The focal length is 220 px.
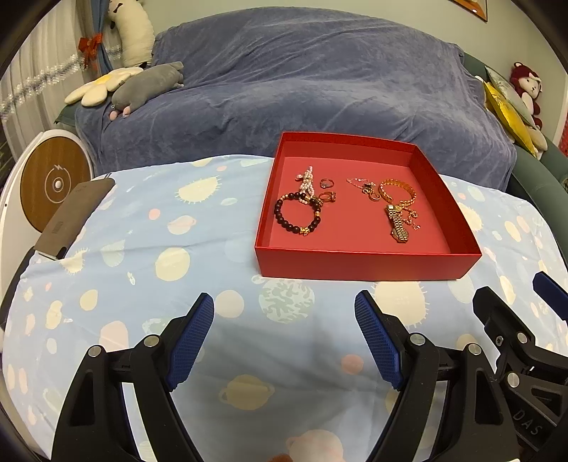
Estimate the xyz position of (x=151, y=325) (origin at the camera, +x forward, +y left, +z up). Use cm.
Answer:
(17.9, 13.4, -8.7)

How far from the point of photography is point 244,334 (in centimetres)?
18.0

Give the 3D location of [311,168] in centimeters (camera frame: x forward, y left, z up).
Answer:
(30.6, -3.8, 10.1)

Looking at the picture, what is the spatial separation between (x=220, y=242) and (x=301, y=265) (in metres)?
0.10

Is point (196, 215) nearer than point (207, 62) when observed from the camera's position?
Yes

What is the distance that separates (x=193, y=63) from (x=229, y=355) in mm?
1438

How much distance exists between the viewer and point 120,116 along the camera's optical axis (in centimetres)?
70.5

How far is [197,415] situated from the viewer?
0.420 feet

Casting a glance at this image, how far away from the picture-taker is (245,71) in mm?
857

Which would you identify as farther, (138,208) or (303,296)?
(138,208)

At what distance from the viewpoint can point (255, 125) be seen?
694mm

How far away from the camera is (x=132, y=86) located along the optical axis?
66.0 cm

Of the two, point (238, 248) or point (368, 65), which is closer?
point (238, 248)

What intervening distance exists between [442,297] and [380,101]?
30.07 inches

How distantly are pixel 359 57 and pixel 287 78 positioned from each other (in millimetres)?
396

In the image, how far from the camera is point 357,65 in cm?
78.8

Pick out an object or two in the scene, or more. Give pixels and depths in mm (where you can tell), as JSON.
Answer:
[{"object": "red tray", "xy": [358, 264], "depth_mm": 189}, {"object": "gold watch", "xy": [397, 224], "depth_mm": 250}, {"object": "dark bead bracelet", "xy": [296, 215]}, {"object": "thin chain", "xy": [360, 184]}, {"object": "dark phone", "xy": [72, 216]}, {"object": "blue cover", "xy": [301, 85], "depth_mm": 718}]

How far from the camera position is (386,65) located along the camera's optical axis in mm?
776
